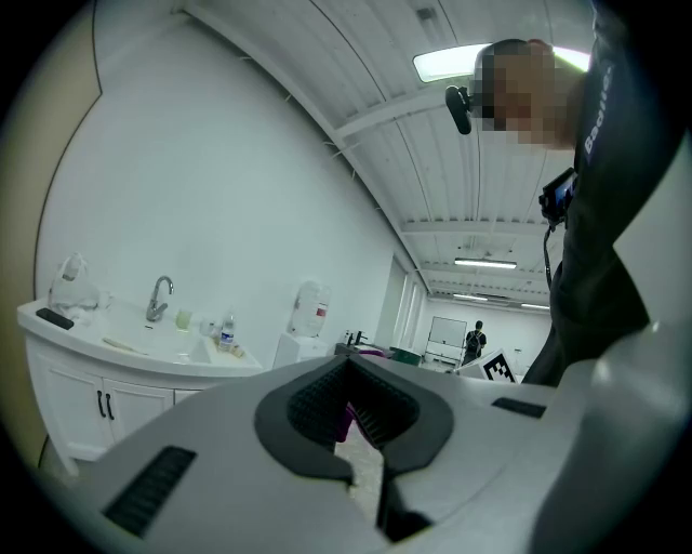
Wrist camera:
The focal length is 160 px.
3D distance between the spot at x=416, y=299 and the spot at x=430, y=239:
1.84 metres
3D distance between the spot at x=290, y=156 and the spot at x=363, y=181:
1.01 metres
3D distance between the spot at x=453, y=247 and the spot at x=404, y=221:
1.18 metres
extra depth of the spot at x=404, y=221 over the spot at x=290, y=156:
1.55 metres
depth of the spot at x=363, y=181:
1.89 metres
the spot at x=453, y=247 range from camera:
2.90 metres
